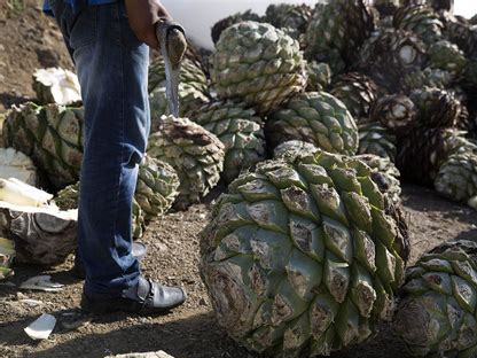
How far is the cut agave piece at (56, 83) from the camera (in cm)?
359.0
